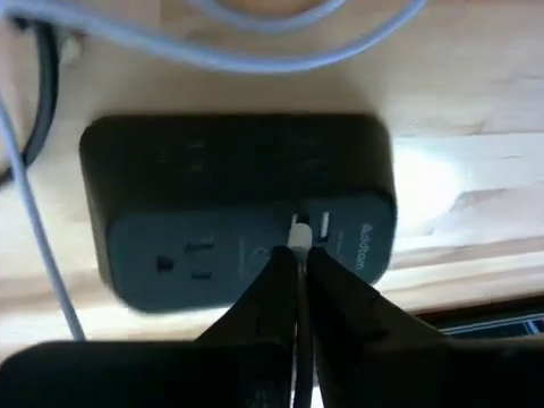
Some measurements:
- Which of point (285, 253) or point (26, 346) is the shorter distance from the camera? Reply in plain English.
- The nearer to the camera, of point (285, 253) and point (26, 346), is point (285, 253).
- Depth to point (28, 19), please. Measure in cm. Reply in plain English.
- The camera is separated from point (28, 19) by 12 centimetres.
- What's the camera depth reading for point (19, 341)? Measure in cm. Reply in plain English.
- From where the picture was taken, point (19, 341) is about 28 centimetres away.
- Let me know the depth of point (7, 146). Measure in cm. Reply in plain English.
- In camera coordinates, point (7, 146) has a depth of 15 centimetres.
